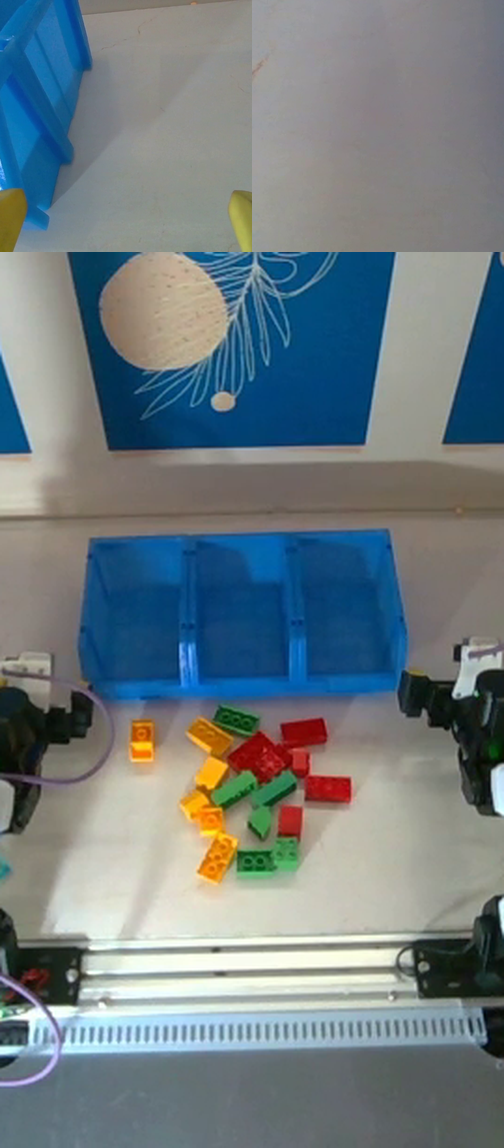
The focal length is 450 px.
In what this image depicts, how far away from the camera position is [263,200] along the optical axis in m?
0.188

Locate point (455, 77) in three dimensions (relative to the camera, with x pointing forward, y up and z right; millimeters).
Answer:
(210, 23, 37)

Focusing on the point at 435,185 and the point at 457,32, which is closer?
the point at 435,185

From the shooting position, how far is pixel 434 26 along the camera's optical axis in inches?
9.21

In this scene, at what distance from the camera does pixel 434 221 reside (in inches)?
6.63

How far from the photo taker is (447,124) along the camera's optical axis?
194 millimetres

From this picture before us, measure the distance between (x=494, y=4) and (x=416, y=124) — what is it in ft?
0.293

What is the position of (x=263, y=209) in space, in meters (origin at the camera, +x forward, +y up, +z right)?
(0.185, -0.033, -0.046)

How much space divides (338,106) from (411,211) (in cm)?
6.5

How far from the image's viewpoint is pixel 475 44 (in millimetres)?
221

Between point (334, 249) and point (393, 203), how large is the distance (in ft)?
0.091

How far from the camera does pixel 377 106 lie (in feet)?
0.681

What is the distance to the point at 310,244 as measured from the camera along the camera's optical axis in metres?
0.172

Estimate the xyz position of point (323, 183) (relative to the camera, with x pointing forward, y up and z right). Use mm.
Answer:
(188, -23, -22)

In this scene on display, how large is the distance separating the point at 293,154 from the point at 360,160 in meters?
0.031

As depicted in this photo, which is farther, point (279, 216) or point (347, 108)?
point (347, 108)

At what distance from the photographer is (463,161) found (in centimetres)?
18.2

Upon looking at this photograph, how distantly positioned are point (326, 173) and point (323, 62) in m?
0.067

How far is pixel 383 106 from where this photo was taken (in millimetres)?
207

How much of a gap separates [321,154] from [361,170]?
2.0cm
